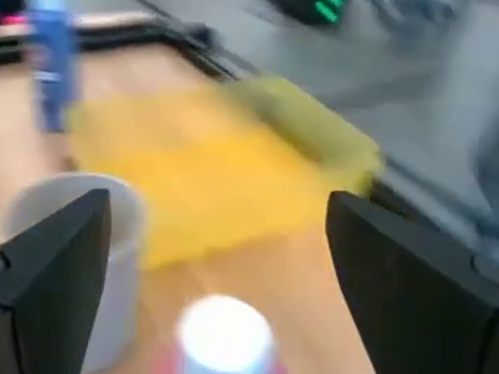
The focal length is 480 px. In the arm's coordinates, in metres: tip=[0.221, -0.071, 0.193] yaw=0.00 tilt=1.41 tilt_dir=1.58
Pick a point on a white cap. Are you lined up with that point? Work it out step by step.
White cap: pixel (222, 333)
Going straight down, the gripper lands at: (219, 371)
Gap right in the image ~ 0.001 m
Gap up in the image ~ 0.012 m
Image right, in the arm's axes = (cos(yaw), sin(yaw)) = (cos(0.00), sin(0.00)) = (1.000, 0.000)
Image up, in the arm's axes = (-sin(yaw), cos(yaw)) = (0.000, 1.000)
Move = gap right * image right + gap up * image up = 0.001 * (1.000, 0.000) + 0.012 * (0.000, 1.000) = (0.001, 0.012) m
Target = tip + move = (0.221, -0.071) + (0.001, 0.012) = (0.222, -0.059) m
Distance to move = sqrt(0.001**2 + 0.012**2) = 0.012 m
Lined up (within 0.02 m)? 0.012 < 0.02, so yes
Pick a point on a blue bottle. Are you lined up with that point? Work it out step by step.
Blue bottle: pixel (53, 47)
Going straight down, the gripper lands at: (219, 371)
Gap right in the image ~ -0.150 m
Gap up in the image ~ 0.399 m
Image right, in the arm's axes = (cos(yaw), sin(yaw)) = (cos(0.00), sin(0.00)) = (1.000, 0.000)
Image up, in the arm's axes = (-sin(yaw), cos(yaw)) = (0.000, 1.000)
Move = gap right * image right + gap up * image up = -0.150 * (1.000, 0.000) + 0.399 * (0.000, 1.000) = (-0.150, 0.399) m
Target = tip + move = (0.221, -0.071) + (-0.150, 0.399) = (0.071, 0.328) m
Distance to move = sqrt((-0.150)**2 + 0.399**2) = 0.426 m
Lined up (within 0.02 m)? 0.426 >= 0.02, so no
